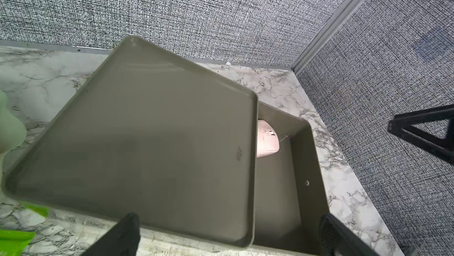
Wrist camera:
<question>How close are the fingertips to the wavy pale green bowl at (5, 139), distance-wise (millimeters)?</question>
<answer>roughly 361 mm</answer>
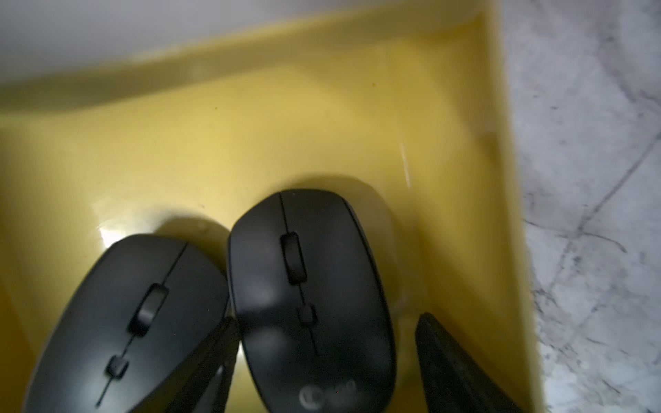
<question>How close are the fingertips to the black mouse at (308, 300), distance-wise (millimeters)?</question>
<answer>roughly 22 mm</answer>
